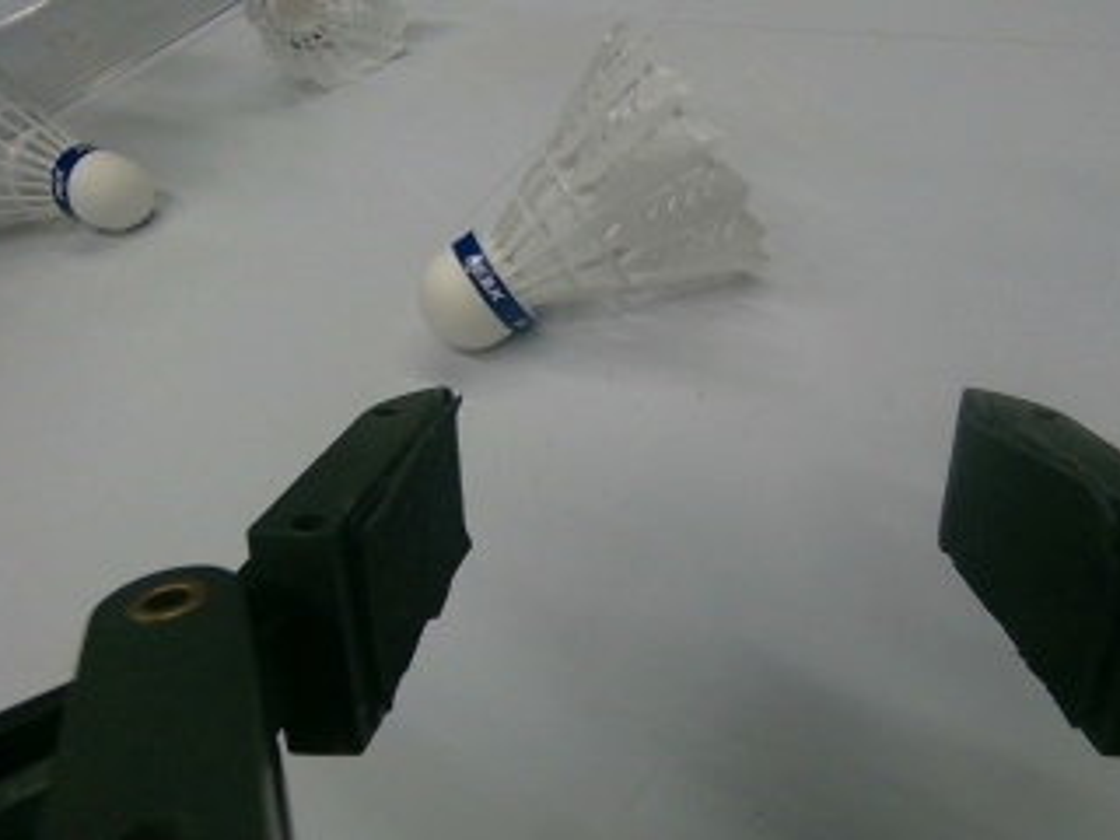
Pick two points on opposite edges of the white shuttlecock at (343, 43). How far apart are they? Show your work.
Physical size ~ 5.6 cm
Edges: (264, 43), (404, 43)
Size in the image = 404 - 264 = 140 px
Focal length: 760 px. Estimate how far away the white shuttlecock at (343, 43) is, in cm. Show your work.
Distance from the camera = focal length * physical size / size in the image = 760 * 5.6 / 140 = 30.4 cm
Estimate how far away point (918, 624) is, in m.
0.131
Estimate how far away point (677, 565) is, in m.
0.145
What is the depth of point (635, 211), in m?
0.165
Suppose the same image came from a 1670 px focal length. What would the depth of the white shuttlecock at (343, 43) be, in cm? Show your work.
Distance from the camera = focal length * physical size / size in the image = 1670 * 5.6 / 140 = 66.8 cm
